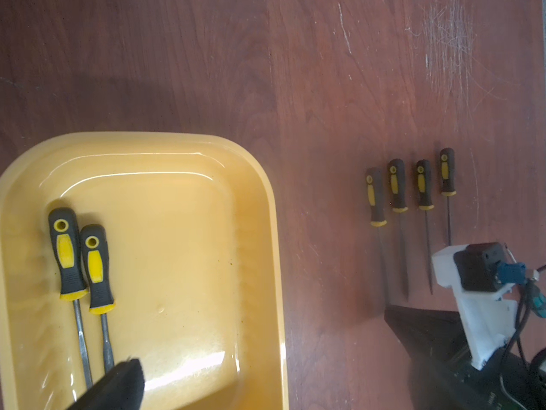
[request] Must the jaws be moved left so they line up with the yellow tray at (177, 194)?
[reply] yes
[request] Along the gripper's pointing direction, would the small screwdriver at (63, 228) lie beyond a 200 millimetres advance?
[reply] no
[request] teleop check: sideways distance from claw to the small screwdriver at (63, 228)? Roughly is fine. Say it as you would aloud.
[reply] one hundred fifty-three millimetres to the left
